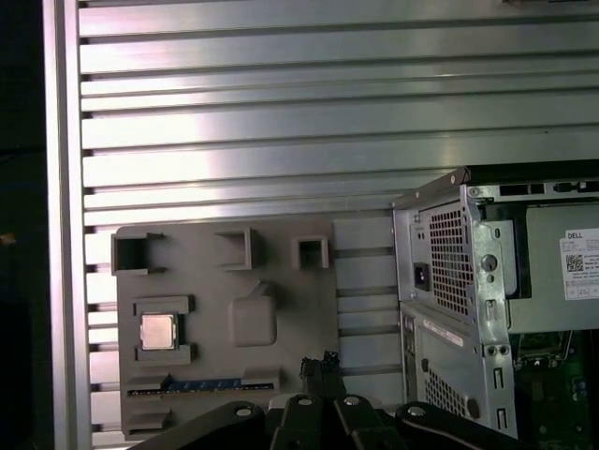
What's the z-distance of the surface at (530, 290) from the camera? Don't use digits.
twenty-one centimetres
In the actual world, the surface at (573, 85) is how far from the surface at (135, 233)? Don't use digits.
forty-eight centimetres
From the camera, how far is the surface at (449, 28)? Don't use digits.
forty centimetres
